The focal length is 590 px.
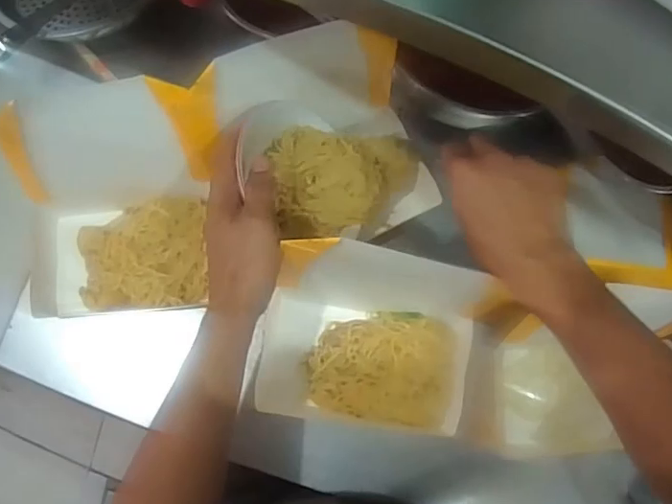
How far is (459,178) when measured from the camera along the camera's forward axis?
425mm

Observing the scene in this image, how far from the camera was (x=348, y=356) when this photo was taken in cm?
59.2

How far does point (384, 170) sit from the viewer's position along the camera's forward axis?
1.935ft

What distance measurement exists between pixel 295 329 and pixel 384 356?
9.5cm

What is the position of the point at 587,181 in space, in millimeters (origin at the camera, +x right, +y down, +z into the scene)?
(295, -92, 658)

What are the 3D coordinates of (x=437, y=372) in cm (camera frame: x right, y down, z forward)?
(10.2, 12.0, 57.8)

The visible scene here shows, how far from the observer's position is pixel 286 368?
0.592m

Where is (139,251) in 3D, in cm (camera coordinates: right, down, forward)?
(-20.1, -0.6, 58.1)

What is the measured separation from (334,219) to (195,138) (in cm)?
15.0

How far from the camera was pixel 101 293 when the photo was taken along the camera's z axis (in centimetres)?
58.4

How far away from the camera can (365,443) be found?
1.903 ft

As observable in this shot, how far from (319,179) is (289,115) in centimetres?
6.9

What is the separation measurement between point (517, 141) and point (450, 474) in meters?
0.392

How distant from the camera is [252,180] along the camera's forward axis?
47.0 cm

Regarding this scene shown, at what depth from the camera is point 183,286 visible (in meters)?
0.583

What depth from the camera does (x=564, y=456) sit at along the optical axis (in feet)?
1.976
